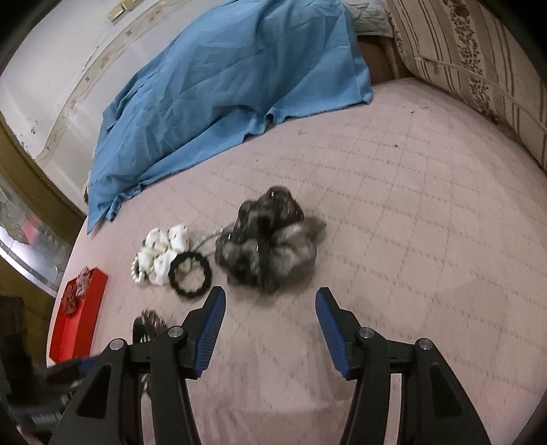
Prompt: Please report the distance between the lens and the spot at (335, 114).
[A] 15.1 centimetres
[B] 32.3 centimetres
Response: [B]

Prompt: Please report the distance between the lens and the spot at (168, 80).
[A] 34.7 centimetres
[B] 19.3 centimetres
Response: [A]

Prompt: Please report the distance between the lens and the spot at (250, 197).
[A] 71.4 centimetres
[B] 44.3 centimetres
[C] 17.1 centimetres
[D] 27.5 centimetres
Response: [D]

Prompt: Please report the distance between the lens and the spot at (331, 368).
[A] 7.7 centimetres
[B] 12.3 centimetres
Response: [B]

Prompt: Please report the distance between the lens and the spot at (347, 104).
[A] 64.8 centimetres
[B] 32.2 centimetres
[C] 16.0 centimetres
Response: [B]

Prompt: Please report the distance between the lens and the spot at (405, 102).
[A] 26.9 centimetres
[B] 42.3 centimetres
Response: [A]

